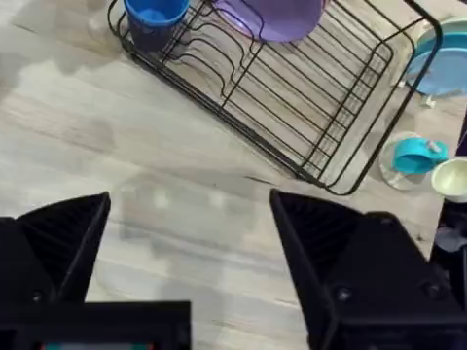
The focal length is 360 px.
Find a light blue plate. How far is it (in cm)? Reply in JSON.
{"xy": [458, 76], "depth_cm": 54.2}
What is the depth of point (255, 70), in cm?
55.6
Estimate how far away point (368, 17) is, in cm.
59.5
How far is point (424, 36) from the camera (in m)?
0.550
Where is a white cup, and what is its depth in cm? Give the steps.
Position in the image: (460, 183)
Edges: (461, 158), (461, 202)
Size in the image = 202 - 158 = 44 px
Physical size ≈ 5.9 cm
Distance from the camera = focal length · physical size / size in the image = 360 · 5.9 / 44 = 48.3 cm
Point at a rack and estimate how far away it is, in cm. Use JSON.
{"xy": [299, 93], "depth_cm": 56.9}
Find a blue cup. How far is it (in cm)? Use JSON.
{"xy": [421, 154], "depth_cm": 51.0}
